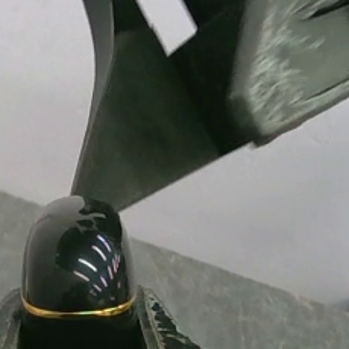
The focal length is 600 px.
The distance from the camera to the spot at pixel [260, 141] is 14.3 cm.
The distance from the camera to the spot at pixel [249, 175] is 80.8 cm.
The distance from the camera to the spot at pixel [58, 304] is 10.3 cm.
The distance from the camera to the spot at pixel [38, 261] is 10.7 cm.
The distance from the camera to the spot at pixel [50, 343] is 10.6 cm.
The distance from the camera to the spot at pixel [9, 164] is 90.0 cm.
